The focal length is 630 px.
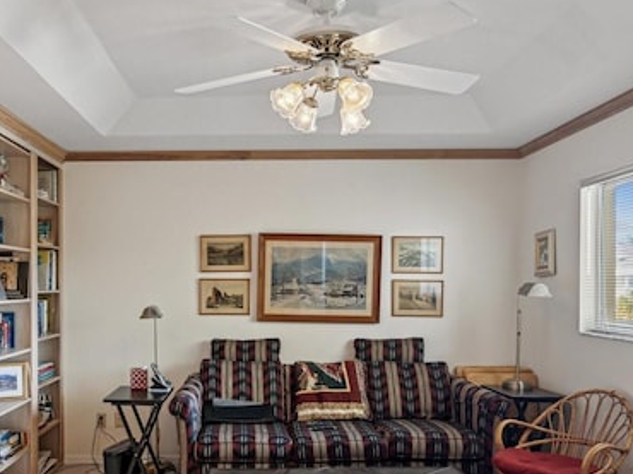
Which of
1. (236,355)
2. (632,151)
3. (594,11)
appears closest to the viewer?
(594,11)

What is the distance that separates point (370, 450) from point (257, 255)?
180 centimetres

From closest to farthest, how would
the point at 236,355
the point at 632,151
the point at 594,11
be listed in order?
the point at 594,11 → the point at 632,151 → the point at 236,355

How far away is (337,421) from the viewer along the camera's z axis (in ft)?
14.3

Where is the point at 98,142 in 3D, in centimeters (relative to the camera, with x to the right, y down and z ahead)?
(-163, -70, 461)

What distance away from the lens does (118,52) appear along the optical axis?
11.8 feet

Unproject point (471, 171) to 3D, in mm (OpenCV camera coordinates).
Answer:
(1204, -498, 5247)

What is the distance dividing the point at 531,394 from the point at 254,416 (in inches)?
73.6

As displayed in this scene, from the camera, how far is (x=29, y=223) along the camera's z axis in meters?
4.21

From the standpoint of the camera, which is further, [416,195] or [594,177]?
[416,195]

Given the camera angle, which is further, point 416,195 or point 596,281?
point 416,195

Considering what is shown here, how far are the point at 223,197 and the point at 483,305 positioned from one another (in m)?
2.24

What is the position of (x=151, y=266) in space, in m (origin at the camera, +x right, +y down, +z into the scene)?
(-1.33, 0.23, 4.94)

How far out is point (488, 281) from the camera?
205 inches

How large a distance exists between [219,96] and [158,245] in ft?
4.16

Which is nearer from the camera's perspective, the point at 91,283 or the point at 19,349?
the point at 19,349

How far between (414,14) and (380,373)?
3005 mm

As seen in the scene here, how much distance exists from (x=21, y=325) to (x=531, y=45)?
362cm

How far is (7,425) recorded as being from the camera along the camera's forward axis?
3.99 m

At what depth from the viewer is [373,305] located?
16.6 ft

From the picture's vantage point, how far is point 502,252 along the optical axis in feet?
17.2

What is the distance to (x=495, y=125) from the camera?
183 inches

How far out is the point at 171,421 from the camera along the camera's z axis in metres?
4.83
